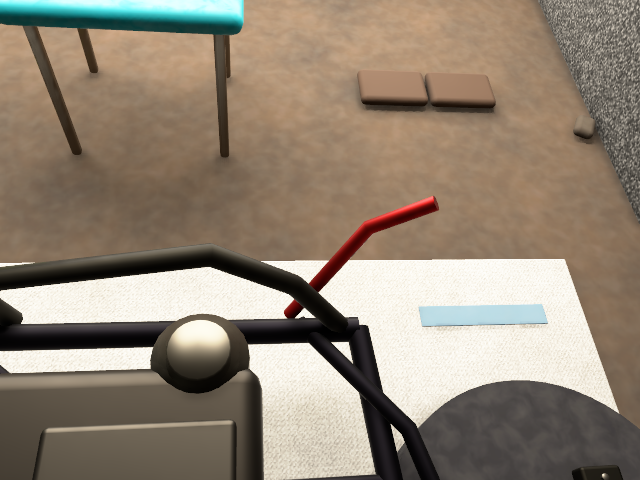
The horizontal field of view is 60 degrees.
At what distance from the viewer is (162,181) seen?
1669mm

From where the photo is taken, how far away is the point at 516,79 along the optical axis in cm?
210.6

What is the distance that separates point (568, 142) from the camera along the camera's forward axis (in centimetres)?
195.4

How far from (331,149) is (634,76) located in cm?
100.6

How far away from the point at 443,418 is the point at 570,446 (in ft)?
0.936

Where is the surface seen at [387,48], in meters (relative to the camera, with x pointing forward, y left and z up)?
(2.119, -0.257, 0.728)

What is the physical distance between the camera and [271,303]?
147.8cm

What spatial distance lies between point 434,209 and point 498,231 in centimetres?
77.3

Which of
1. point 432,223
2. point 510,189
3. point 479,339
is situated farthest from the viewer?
point 510,189

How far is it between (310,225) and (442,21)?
1.159 metres

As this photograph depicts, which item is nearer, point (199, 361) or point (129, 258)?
point (199, 361)

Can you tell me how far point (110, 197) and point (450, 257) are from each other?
1007 millimetres

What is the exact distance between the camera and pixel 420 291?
1548 millimetres

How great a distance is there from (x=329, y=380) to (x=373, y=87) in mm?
1050

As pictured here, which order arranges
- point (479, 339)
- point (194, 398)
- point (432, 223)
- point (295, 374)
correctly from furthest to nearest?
point (432, 223), point (479, 339), point (295, 374), point (194, 398)

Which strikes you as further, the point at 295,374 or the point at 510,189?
the point at 510,189

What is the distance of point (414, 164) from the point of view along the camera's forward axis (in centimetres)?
181.8

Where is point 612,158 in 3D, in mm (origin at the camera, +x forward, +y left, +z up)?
(1909, -1002, 279)

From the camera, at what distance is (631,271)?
168.3 cm

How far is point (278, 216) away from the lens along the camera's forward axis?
5.406ft

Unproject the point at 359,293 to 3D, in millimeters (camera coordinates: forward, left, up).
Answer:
(1524, -108, -146)

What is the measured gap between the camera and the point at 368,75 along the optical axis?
77.38 inches
